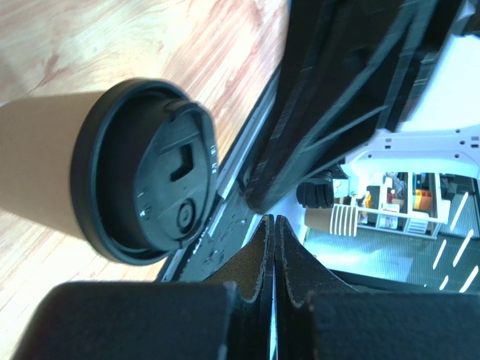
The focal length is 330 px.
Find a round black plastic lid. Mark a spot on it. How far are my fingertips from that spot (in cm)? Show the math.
Where the fingertips would meet: at (274, 224), depth ≈ 14.9 cm
Round black plastic lid: at (144, 158), depth ≈ 12.5 cm
Forward = object depth − fingertip depth = 12.5 − 14.9 = -2.4 cm
Right of the fingertips ≈ -5.0 cm
Down from the fingertips ≈ -2.9 cm
Distance = √(forward² + right² + down²) = √((-2.4)² + (-5.0)² + (-2.9)²) = 6.3 cm
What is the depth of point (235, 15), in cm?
41.5
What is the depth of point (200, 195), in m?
0.172
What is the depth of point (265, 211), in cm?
15.5
